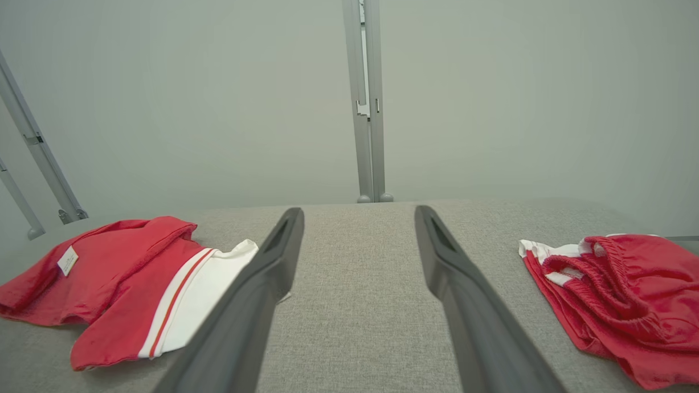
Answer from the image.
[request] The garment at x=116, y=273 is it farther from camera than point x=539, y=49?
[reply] nope
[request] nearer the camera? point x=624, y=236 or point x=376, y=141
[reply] point x=624, y=236
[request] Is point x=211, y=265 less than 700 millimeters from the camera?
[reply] yep
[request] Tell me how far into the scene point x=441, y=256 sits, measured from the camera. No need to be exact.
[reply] ~82 millimeters
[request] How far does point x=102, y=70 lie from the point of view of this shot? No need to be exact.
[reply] ~717 millimeters
